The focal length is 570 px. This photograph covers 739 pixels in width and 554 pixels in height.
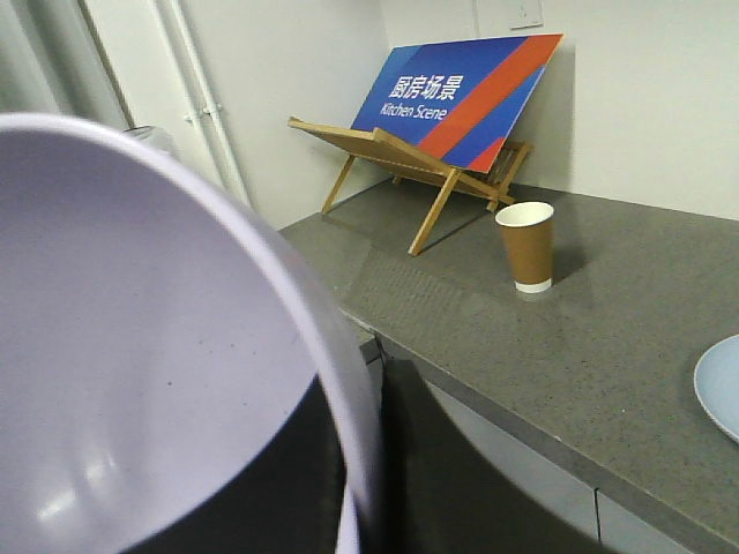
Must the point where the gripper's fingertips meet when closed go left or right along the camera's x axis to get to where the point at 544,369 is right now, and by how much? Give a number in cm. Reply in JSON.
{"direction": "right", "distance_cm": 23.9}

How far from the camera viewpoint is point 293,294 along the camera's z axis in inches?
3.66

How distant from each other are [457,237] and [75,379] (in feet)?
3.575

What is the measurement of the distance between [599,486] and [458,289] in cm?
44.3

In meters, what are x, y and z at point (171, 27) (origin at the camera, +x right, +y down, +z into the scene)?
(-0.433, -0.509, 1.263)

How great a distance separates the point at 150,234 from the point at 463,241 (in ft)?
3.527

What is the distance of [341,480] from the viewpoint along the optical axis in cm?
7.6

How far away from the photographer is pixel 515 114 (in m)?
1.095

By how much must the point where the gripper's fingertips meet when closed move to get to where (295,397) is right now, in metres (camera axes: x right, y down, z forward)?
(-0.019, 0.007, 0.029)

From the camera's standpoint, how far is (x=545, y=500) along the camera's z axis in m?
0.761

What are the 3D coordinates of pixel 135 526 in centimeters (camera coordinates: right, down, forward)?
(-6.7, 7.8, 16.6)

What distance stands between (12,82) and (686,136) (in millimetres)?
1310

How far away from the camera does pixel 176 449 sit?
0.560 ft

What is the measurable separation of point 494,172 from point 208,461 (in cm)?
122.1

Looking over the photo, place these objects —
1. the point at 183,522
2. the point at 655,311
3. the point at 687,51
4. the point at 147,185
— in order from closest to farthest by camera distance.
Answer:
the point at 183,522 < the point at 147,185 < the point at 655,311 < the point at 687,51

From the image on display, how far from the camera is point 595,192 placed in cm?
123.9

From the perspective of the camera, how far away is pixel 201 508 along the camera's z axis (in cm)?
6.6

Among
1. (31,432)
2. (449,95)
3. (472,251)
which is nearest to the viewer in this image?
(31,432)

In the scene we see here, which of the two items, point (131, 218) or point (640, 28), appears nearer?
point (131, 218)

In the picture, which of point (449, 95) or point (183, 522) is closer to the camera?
point (183, 522)

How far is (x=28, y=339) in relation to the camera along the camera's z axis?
0.164m

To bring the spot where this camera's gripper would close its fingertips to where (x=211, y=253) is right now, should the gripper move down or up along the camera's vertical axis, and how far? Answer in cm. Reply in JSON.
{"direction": "up", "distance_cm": 3.1}

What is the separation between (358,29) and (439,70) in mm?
304

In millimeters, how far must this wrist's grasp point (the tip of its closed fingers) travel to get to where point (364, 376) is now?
17

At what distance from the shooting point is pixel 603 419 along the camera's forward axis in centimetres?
67.9

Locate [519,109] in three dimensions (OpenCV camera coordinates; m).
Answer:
(0.287, -0.285, 1.093)

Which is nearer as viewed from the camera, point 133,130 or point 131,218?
point 131,218
